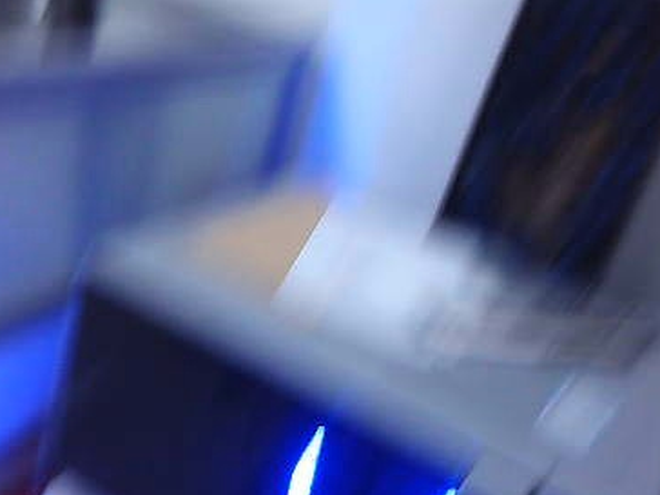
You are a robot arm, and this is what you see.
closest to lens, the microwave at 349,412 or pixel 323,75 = The microwave at 349,412
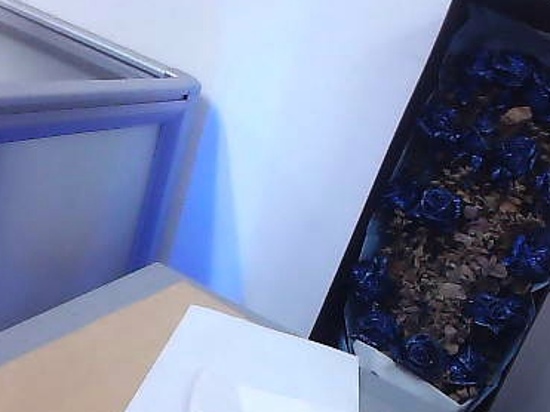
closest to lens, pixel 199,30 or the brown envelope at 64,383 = The brown envelope at 64,383
